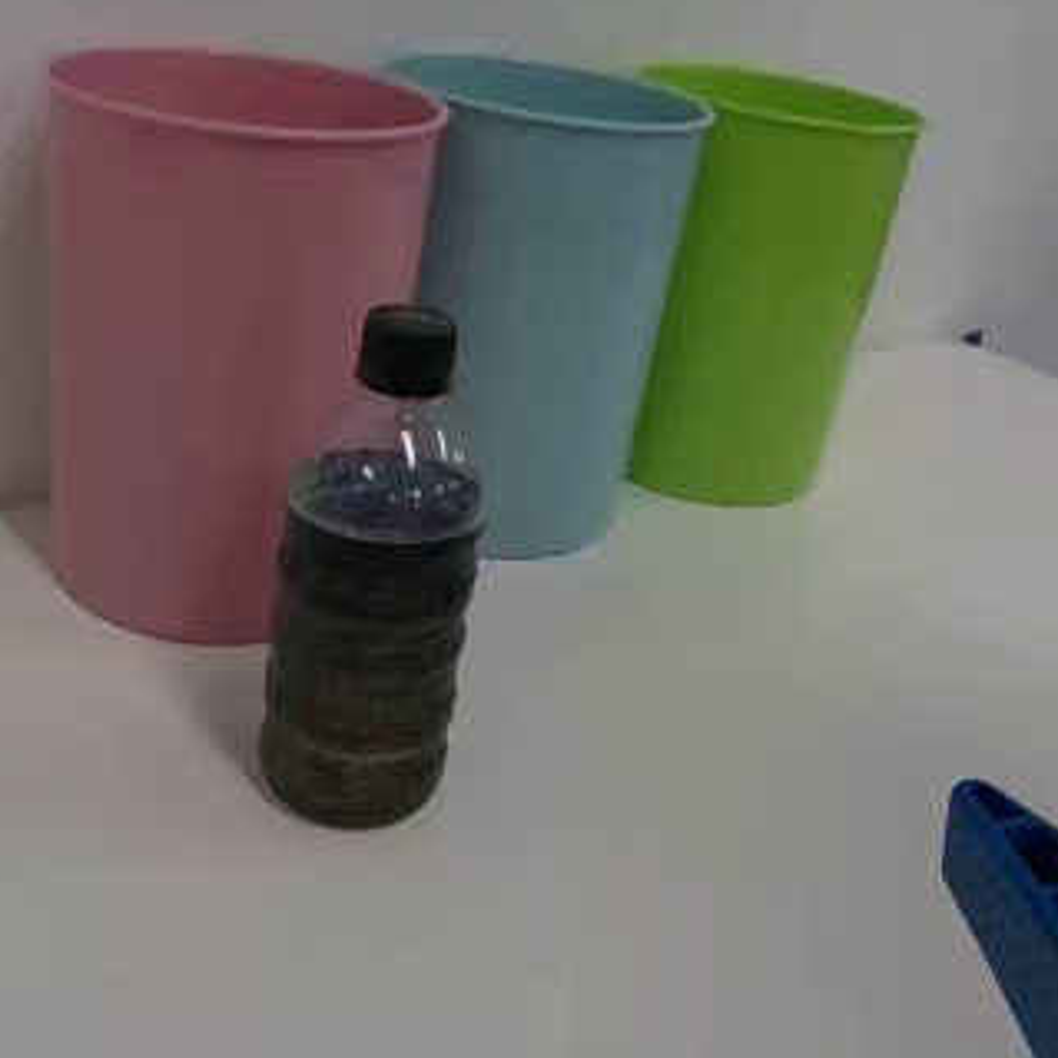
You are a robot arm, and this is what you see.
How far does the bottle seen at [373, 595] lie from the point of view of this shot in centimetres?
42.0cm
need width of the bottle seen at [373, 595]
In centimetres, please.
6.7cm
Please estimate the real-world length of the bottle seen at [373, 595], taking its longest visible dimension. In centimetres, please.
18.7cm
